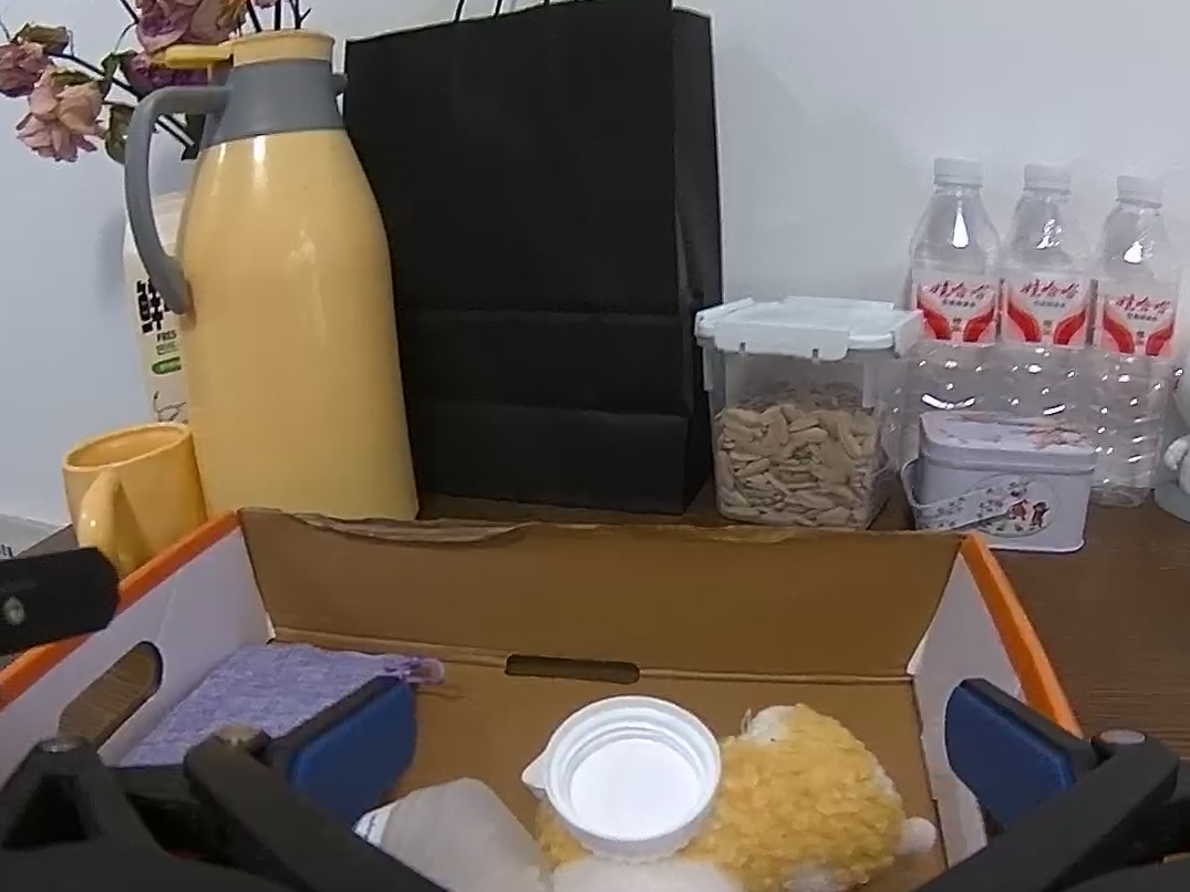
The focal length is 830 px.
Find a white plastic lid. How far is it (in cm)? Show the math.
Pixel: (814, 328)
Endpoints: (695, 322), (921, 334)
Size in pixels = sqrt((921 - 695)^2 + (334 - 322)^2) = 226 px
True size: about 13.3 cm
Depth = focal length * true size / size in pixels = 830 * 13.3 / 226 = 48.8 cm
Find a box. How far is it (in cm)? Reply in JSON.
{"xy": [727, 622], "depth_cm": 33.8}
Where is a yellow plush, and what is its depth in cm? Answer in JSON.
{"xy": [807, 812], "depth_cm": 20.3}
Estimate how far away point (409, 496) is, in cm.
50.9
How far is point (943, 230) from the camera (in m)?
0.513
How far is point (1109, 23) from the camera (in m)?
0.453
